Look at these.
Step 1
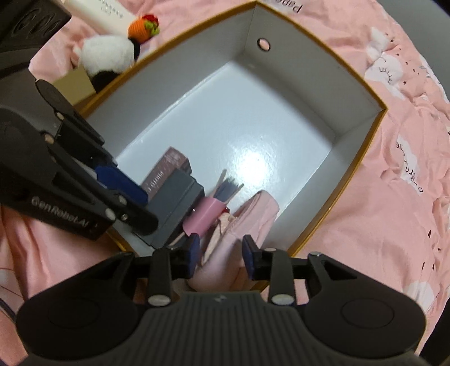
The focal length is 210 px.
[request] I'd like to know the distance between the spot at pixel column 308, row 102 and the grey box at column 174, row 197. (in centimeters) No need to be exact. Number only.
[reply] 24
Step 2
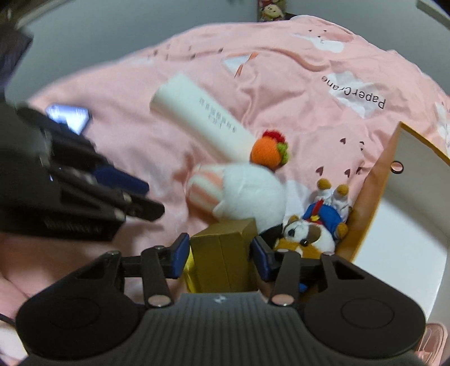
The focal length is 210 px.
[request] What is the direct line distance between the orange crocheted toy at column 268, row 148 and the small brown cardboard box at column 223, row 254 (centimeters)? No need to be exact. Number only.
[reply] 17
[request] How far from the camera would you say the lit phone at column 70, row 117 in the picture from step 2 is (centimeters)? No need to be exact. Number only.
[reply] 19
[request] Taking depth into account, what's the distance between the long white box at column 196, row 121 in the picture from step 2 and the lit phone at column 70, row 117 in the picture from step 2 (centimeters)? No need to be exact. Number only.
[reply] 16
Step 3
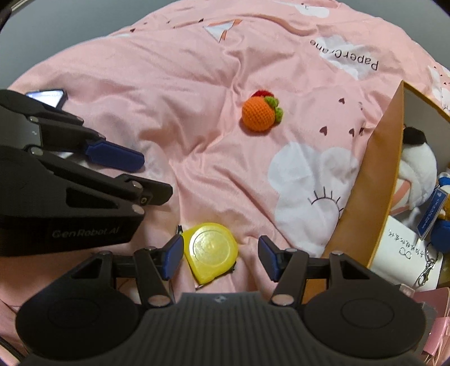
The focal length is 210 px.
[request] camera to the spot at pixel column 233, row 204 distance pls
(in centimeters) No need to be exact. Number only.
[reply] 21
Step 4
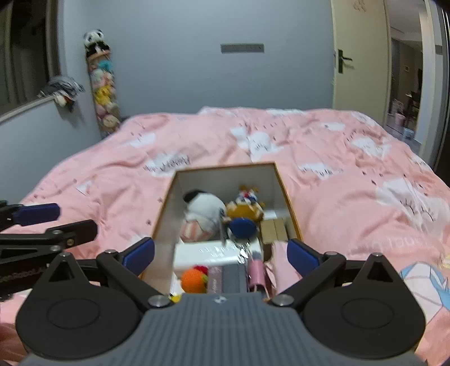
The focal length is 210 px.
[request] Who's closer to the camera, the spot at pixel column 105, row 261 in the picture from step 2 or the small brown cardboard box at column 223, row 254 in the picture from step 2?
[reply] spot at pixel column 105, row 261 in the picture from step 2
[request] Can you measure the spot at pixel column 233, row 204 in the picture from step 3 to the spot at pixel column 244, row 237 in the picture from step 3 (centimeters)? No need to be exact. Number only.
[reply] 3
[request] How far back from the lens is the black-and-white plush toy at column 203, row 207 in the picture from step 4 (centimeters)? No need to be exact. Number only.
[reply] 40
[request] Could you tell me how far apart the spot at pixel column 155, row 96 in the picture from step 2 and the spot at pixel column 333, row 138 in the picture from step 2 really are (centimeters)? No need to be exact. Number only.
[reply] 26
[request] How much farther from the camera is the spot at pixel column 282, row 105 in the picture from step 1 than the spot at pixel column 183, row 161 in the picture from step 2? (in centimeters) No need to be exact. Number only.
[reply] 5
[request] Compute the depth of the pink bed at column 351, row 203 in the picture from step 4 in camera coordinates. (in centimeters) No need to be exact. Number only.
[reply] 33
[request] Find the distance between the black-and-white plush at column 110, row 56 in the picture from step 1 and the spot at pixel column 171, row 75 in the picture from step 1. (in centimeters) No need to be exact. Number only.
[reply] 10
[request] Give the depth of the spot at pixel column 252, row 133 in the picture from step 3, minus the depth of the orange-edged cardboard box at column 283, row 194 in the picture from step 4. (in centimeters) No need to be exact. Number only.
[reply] -11
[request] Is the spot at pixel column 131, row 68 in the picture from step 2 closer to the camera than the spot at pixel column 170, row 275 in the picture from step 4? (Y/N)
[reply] Y
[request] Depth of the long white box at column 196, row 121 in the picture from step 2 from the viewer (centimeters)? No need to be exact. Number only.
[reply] 25
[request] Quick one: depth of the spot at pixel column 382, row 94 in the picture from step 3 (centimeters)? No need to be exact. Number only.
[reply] 28
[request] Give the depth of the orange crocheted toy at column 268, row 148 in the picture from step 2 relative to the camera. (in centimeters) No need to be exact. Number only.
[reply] 25
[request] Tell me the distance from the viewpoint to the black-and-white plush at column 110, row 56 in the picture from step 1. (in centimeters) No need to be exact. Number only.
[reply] 21
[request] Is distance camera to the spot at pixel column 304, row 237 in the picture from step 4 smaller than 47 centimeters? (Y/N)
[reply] Y
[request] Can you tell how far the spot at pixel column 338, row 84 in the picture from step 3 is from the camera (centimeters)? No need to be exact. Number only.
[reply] 32
